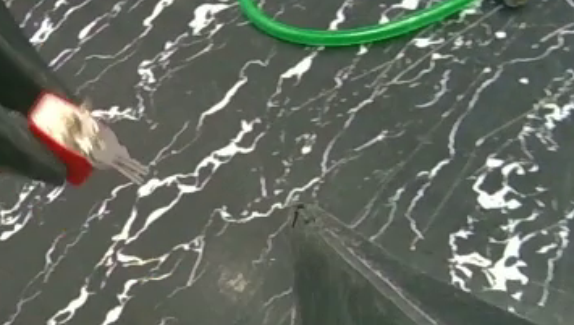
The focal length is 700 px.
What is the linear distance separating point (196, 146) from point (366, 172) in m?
0.14

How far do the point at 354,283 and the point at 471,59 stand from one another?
1.615 ft

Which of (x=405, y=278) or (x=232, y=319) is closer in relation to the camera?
(x=405, y=278)

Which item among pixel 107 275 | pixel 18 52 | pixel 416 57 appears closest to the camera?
pixel 18 52

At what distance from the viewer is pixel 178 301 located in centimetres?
50.9

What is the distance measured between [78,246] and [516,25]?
1.260 ft

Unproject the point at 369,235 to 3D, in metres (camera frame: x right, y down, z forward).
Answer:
(0.053, 0.050, 0.510)

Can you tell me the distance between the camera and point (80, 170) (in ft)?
0.91

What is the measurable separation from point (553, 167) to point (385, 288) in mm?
436

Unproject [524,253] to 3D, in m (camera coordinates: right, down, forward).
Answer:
(0.143, 0.056, 0.481)

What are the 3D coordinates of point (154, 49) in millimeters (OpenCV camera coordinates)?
(-128, -109, 664)

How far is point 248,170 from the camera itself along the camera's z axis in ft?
1.84

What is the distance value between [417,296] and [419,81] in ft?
1.59

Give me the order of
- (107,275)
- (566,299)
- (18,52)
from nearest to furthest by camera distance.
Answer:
(18,52) → (566,299) → (107,275)

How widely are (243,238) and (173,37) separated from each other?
0.23m

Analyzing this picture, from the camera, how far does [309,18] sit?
2.091 feet

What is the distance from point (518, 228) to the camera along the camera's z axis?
19.33 inches

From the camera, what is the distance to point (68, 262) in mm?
548

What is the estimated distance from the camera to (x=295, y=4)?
652mm

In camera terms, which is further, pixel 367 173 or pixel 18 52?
pixel 367 173

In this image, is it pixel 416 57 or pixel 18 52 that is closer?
pixel 18 52

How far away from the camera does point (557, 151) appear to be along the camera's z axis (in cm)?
51.7

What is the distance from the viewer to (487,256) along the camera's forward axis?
48.4 centimetres
